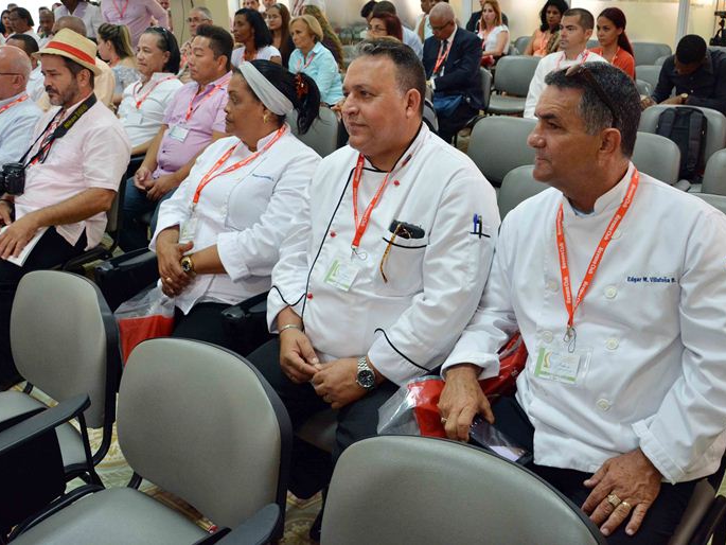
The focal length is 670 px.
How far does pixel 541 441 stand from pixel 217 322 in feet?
4.03

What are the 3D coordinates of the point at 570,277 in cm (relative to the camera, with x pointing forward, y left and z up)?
(154, -48, -1)

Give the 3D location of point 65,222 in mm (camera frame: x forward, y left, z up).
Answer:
(2904, 1311, 222)

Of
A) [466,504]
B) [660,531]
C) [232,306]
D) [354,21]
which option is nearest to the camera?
[466,504]

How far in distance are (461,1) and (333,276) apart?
921 centimetres

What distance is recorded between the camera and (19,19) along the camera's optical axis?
281 inches

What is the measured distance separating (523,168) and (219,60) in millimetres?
1907

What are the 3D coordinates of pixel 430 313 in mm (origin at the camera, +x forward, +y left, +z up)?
(1752, -178, -107)

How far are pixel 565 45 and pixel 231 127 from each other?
269 cm

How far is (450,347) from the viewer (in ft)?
5.88

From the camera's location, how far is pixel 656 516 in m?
1.33

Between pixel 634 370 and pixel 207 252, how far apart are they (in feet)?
4.96

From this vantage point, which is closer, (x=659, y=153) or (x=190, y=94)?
(x=659, y=153)

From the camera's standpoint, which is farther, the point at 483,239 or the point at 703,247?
the point at 483,239

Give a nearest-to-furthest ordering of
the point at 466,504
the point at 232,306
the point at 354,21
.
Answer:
the point at 466,504 < the point at 232,306 < the point at 354,21

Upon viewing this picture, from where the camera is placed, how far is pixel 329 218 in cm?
200

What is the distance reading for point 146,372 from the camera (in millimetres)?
1534

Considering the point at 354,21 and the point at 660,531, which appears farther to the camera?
the point at 354,21

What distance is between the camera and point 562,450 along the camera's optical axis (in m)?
1.46

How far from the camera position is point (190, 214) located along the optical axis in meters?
2.61

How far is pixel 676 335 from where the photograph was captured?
142 centimetres

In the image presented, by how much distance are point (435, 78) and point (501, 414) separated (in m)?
3.90

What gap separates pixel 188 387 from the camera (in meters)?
1.45
